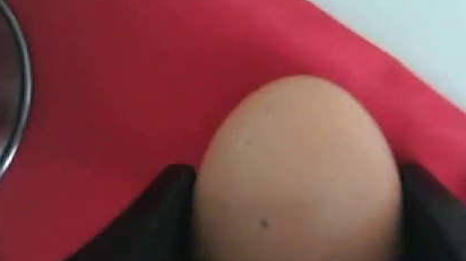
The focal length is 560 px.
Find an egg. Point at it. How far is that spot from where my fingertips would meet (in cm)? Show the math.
Where the fingertips would meet: at (298, 207), depth ~ 12.0 cm
Egg: at (298, 192), depth ~ 9.7 cm
Forward = object depth - fingertip depth = 9.7 - 12.0 = -2.3 cm
Right of the fingertips ~ 0.0 cm
Down from the fingertips ~ -0.9 cm
Straight-line distance = sqrt(forward**2 + right**2 + down**2) = sqrt((-2.3)**2 + 0.0**2 + (-0.9)**2) = 2.5 cm
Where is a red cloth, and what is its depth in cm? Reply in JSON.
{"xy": [152, 25], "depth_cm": 14.6}
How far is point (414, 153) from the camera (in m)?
0.126
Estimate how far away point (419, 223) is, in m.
0.099
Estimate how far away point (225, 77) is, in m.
0.139
